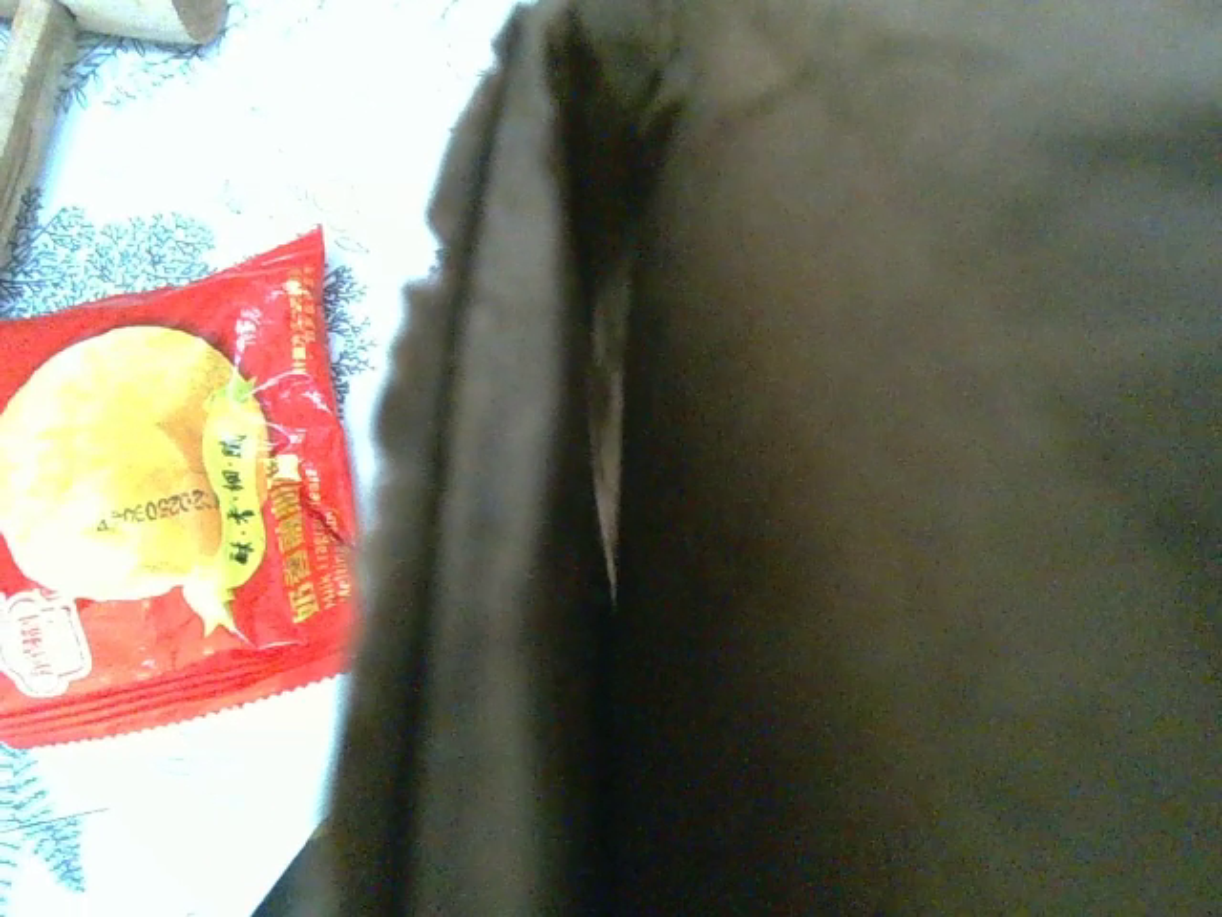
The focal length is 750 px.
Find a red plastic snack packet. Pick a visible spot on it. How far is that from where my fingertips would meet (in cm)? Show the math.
Where the fingertips would meet: at (631, 732), depth ≈ 9.4 cm
Red plastic snack packet: at (180, 514), depth ≈ 15.8 cm
Ahead = object depth - fingertip depth = 15.8 - 9.4 = 6.4 cm
Right of the fingertips ≈ -9.5 cm
Down from the fingertips ≈ -2.3 cm
Straight-line distance = √(ahead² + right² + down²) = √(6.4² + (-9.5)² + (-2.3)²) = 11.7 cm
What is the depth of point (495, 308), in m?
0.180
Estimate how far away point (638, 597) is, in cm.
16.2
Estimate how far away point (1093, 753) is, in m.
0.143
